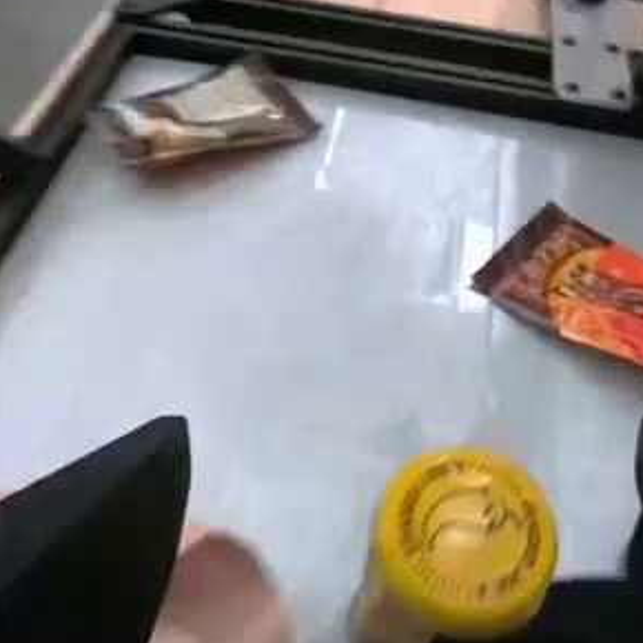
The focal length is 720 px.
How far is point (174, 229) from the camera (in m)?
0.394
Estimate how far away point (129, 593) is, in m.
0.084
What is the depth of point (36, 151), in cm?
39.2
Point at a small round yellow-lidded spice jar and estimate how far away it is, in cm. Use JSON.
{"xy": [460, 562], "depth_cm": 18.3}
